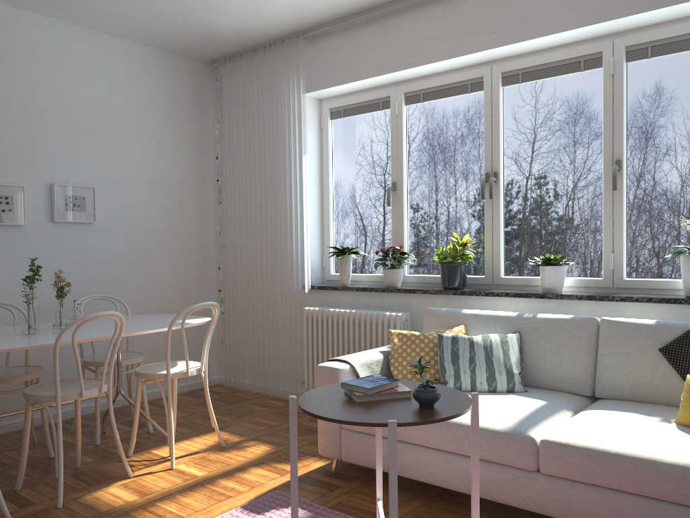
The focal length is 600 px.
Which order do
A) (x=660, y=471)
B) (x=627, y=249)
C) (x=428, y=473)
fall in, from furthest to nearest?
(x=627, y=249) → (x=428, y=473) → (x=660, y=471)

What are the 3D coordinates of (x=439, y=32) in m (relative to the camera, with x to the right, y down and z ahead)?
(0.63, -1.56, 3.95)

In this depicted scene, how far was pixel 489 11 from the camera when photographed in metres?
3.72

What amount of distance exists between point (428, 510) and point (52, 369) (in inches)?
117

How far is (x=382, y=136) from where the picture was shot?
457 cm

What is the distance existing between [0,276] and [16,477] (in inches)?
57.0

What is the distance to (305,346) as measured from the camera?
14.8 ft

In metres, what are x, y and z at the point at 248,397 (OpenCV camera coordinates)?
(-0.80, 1.06, 4.95)

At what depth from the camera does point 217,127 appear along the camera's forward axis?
17.7 feet

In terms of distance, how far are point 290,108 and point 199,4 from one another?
3.27 feet

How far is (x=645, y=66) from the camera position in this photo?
341 centimetres

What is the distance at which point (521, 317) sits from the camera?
3319mm

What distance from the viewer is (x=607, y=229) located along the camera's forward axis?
11.6ft

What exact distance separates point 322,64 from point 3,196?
2450 mm

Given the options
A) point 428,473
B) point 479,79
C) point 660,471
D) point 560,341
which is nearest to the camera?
point 660,471

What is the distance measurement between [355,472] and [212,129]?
345 centimetres

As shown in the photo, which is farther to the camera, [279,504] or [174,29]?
[174,29]

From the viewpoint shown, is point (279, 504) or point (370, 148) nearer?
point (279, 504)

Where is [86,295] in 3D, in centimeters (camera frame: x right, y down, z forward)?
(-195, 20, 451)

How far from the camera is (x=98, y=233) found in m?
4.58

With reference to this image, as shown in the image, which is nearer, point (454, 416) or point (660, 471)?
point (454, 416)

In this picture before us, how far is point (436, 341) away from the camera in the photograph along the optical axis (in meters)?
3.37

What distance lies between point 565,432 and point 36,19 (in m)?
4.30
